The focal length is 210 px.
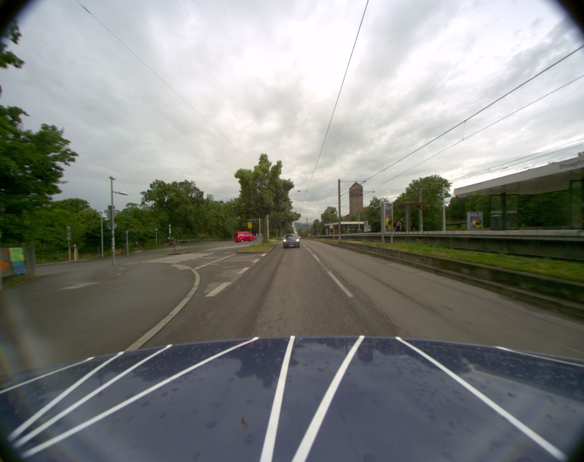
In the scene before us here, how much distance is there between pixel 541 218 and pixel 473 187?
50645mm

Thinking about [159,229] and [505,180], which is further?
[159,229]

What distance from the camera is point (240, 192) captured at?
24.2 m

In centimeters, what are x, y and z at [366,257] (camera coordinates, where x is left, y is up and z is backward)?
(-436, -143, -1218)

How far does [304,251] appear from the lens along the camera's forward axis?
1692 centimetres

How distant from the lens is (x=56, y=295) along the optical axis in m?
6.25

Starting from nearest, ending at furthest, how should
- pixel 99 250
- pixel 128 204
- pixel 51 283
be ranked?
pixel 51 283 → pixel 99 250 → pixel 128 204

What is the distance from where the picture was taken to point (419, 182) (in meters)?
50.3

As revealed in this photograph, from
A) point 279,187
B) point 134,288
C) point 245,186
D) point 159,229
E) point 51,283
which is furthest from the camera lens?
point 159,229

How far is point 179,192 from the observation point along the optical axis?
38.7m

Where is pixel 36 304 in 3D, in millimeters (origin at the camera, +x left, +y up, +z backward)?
(6664, -1831, -5318)

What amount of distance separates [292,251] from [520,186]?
14.0 m

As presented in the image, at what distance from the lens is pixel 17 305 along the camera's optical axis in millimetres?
5286

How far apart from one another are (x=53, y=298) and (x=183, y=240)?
124 feet

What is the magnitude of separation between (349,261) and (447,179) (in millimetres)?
49950

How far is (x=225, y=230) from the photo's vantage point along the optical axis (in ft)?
220

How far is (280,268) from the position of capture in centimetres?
969

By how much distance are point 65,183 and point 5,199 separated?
185cm

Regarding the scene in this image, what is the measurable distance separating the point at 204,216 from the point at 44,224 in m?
41.4

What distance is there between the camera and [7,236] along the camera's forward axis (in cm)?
770

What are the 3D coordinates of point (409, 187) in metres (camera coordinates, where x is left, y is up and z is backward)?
(-29.72, 11.68, -52.39)

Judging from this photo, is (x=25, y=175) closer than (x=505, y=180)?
Yes

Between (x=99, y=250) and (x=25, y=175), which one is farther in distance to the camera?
(x=99, y=250)
